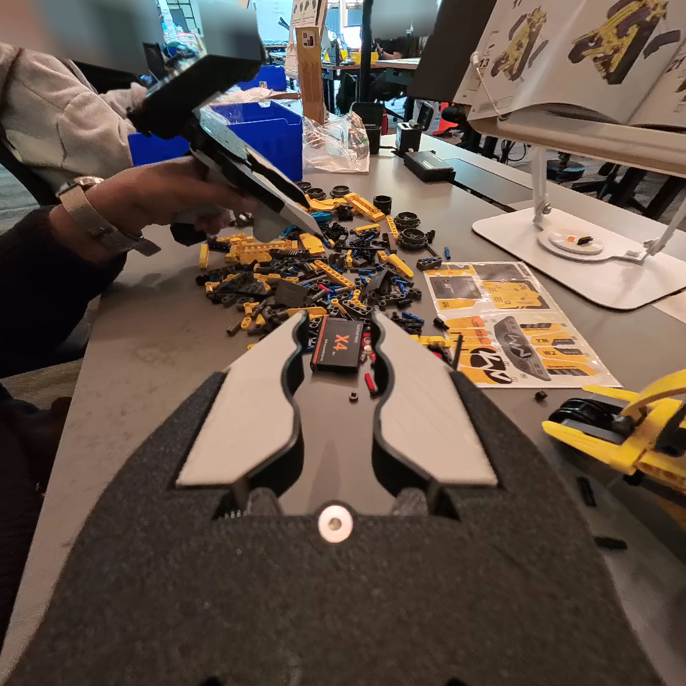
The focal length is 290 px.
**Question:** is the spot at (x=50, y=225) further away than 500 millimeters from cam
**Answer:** no

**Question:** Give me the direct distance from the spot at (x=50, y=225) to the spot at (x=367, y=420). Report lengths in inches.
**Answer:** Close to 13.6 inches.

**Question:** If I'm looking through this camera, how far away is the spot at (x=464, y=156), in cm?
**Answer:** Maybe 68.0 centimeters.

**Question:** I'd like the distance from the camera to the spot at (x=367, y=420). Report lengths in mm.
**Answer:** Maybe 216 millimeters.

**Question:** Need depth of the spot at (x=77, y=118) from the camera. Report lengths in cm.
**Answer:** The depth is 67.9 centimeters.

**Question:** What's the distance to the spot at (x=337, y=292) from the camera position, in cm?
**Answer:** About 31.5 centimeters from the camera.

